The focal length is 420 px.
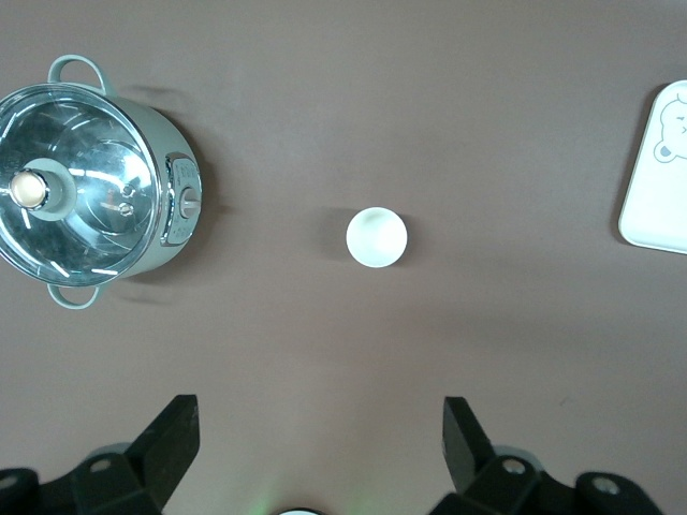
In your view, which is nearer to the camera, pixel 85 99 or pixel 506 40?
pixel 85 99

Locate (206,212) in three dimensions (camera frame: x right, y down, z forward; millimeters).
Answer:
(-211, -74, 625)

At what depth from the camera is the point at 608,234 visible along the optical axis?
59.0 cm

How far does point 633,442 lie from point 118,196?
2.780 feet

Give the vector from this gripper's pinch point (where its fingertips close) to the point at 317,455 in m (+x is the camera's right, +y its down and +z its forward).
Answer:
(-0.038, 0.256, 0.516)

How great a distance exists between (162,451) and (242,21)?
0.604 meters

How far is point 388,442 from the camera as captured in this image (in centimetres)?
66.8

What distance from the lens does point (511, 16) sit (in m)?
0.550

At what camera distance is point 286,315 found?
2.115 ft

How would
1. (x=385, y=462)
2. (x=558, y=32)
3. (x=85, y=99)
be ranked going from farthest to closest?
1. (x=385, y=462)
2. (x=558, y=32)
3. (x=85, y=99)

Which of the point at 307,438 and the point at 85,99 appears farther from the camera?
the point at 307,438

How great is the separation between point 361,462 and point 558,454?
1.025 ft

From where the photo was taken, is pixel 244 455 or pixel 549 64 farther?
pixel 244 455

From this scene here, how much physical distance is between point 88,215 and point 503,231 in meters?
0.593

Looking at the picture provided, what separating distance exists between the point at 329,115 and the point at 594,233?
0.414 m

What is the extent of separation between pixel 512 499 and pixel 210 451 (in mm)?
707

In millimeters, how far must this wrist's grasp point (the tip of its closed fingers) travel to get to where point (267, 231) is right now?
484

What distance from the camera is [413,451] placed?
0.667 meters

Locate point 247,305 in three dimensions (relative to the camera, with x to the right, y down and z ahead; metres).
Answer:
(-0.154, 0.067, 0.646)

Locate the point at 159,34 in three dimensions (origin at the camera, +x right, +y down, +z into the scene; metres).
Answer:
(-0.266, -0.323, 0.585)

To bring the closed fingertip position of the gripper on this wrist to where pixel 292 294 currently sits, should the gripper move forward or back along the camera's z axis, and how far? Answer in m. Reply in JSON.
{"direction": "forward", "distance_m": 0.474}

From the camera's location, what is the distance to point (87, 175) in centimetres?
56.8

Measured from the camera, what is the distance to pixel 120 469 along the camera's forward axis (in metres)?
0.109

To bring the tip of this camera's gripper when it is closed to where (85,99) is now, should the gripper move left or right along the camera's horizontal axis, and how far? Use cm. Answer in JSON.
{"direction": "left", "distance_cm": 29.1}

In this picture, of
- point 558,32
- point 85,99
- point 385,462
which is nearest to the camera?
point 85,99

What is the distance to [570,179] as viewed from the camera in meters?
0.581

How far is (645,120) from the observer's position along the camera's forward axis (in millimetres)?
561
